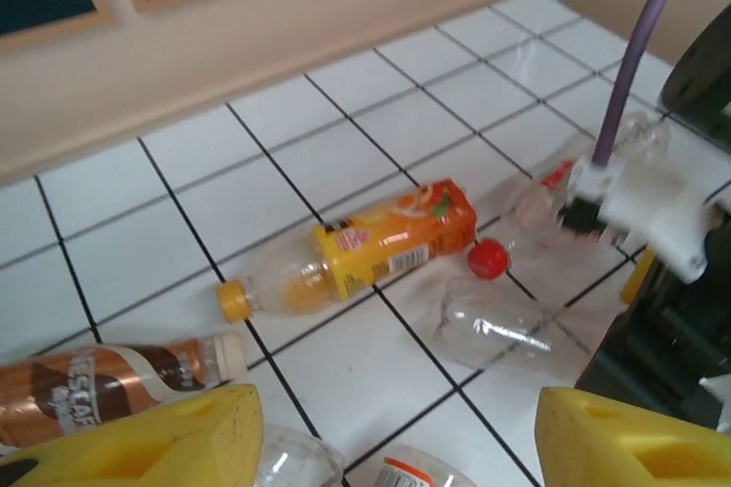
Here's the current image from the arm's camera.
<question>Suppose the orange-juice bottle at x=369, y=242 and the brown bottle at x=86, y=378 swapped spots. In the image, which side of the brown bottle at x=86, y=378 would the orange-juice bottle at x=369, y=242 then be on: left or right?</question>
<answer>left</answer>
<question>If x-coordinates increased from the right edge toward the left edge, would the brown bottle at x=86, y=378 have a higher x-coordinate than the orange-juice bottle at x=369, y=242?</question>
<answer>yes</answer>
